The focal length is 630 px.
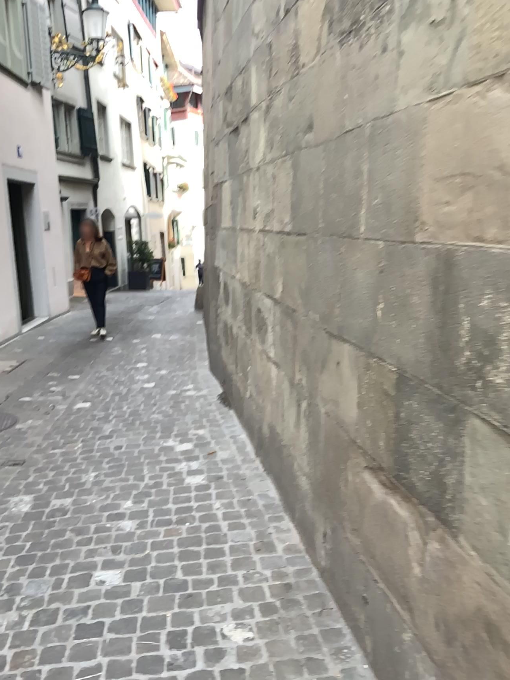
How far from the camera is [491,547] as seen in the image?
135 centimetres

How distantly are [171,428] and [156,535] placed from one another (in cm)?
155

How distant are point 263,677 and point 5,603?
1.12m

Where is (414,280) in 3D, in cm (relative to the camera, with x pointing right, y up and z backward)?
(42, 16, -169)

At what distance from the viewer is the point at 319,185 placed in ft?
8.27

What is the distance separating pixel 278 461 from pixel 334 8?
216cm

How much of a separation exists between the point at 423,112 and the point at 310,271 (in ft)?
3.65

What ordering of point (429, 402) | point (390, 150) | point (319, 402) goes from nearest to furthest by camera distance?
point (429, 402), point (390, 150), point (319, 402)

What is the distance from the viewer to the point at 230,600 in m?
2.45

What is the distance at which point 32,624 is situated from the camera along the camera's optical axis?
2365 mm

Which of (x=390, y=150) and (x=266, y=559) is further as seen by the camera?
(x=266, y=559)

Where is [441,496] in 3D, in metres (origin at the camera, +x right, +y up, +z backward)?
(0.46, -0.39, -1.57)

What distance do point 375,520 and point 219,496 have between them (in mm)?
1470

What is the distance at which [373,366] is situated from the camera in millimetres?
2056

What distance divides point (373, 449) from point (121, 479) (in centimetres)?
200

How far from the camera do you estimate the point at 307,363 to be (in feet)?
9.06

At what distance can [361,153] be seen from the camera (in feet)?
6.77

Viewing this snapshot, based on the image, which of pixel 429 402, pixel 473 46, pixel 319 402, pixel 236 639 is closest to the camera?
pixel 473 46

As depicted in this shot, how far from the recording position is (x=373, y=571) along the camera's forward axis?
2063 mm

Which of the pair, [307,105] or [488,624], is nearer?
[488,624]

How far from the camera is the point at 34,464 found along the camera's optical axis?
12.9 ft

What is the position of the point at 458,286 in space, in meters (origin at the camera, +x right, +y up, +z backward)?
(0.47, 0.12, -1.46)

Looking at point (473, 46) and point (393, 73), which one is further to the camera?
point (393, 73)
